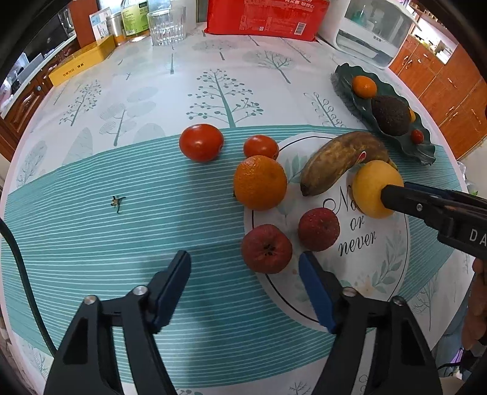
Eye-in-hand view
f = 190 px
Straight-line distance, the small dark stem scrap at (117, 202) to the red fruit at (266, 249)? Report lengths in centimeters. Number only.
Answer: 13
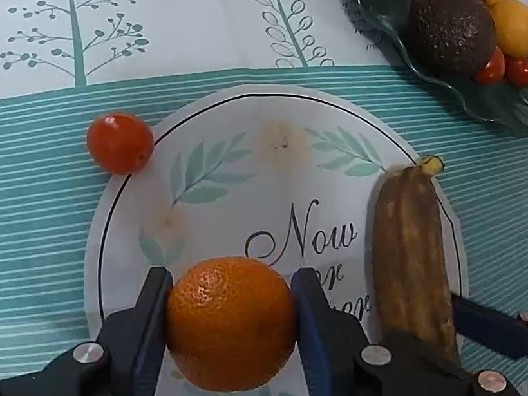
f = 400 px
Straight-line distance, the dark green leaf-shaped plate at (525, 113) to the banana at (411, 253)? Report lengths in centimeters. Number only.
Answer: 20
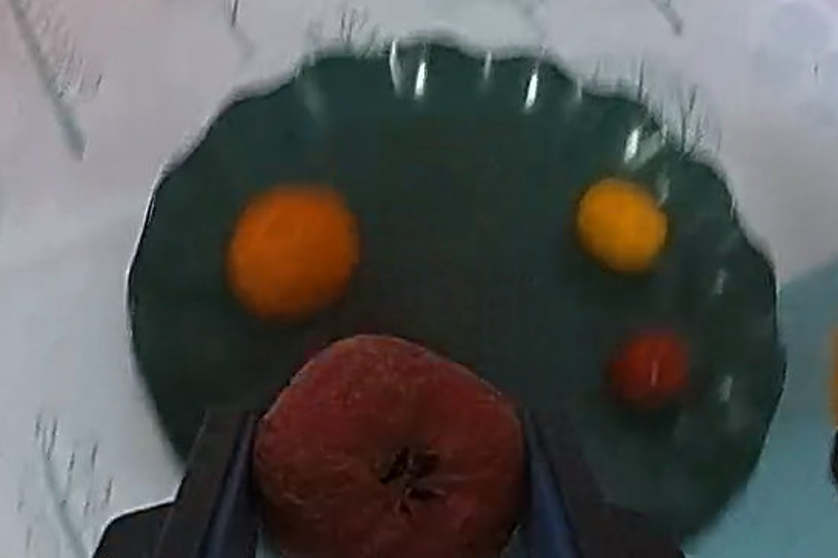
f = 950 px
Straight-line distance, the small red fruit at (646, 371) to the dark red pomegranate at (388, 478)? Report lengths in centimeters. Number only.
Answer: 24
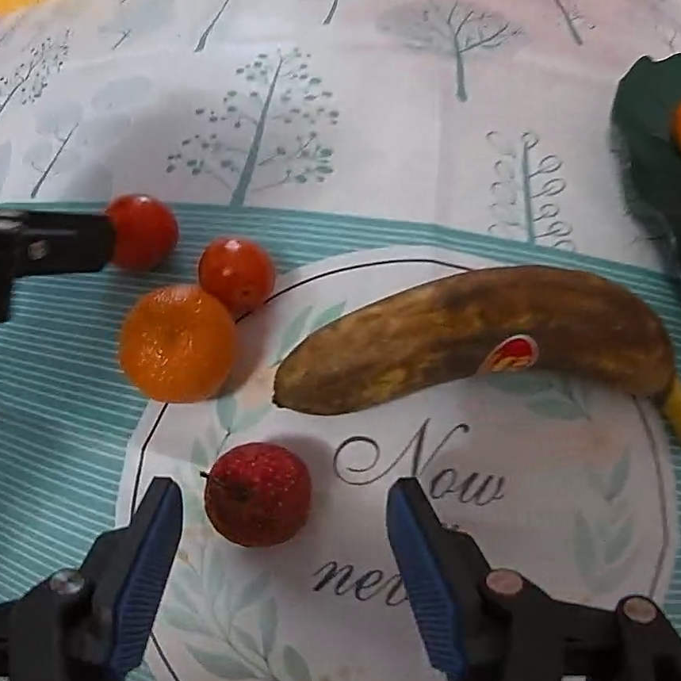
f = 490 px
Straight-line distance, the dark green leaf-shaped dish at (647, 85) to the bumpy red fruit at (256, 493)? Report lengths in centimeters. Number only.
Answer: 28
